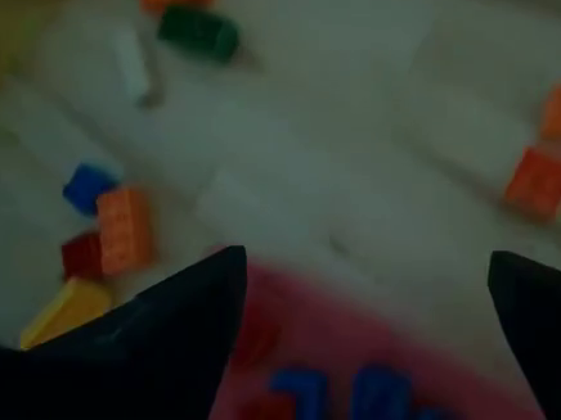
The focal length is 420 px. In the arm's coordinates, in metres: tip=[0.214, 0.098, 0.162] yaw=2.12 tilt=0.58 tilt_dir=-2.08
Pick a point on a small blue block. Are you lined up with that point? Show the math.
Small blue block: at (90, 183)
Going straight down, the gripper lands at: (431, 255)
Offset right in the picture: about -0.272 m
Offset up in the picture: about 0.056 m
Picture right, in the arm's axes = (cos(yaw), sin(yaw)) = (cos(2.12), sin(2.12)) = (-0.522, 0.853)
Picture up, in the arm's axes = (-sin(yaw), cos(yaw)) = (-0.853, -0.522)
Move = offset right * picture right + offset up * picture up = -0.272 * (-0.522, 0.853) + 0.056 * (-0.853, -0.522) = (0.094, -0.261) m
New position = tip + move = (0.214, 0.098) + (0.094, -0.261) = (0.308, -0.163) m
Distance to move = sqrt(0.094^2 + (-0.261)^2) = 0.277 m
Lined up (within 0.02 m)? 0.277 >= 0.02, so no
